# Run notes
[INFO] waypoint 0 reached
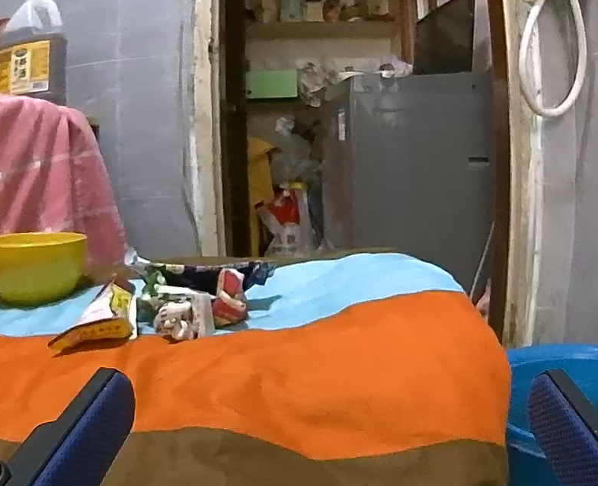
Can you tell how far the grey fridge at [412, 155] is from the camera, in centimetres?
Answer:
About 131.3 cm.
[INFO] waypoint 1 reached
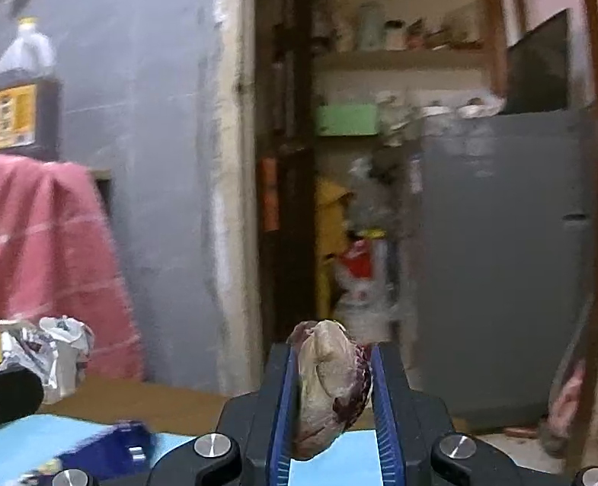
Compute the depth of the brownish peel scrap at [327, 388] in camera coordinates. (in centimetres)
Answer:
About 10.6 cm.
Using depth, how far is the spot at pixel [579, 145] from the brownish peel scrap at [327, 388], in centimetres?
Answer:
About 116.3 cm.
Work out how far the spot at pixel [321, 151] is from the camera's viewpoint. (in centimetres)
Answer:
About 185.3 cm.
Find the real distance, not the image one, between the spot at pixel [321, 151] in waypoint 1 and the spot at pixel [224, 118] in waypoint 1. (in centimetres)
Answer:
About 111.8 cm.
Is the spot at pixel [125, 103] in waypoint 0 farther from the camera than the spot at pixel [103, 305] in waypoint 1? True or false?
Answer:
True.
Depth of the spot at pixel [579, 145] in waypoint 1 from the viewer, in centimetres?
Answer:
About 100.0 cm.
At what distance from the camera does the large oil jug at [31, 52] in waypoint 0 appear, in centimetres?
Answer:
About 67.1 cm.
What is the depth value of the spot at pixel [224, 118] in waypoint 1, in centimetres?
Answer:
About 76.6 cm.
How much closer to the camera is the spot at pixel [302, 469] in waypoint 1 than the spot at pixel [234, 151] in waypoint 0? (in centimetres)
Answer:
146.3 cm.
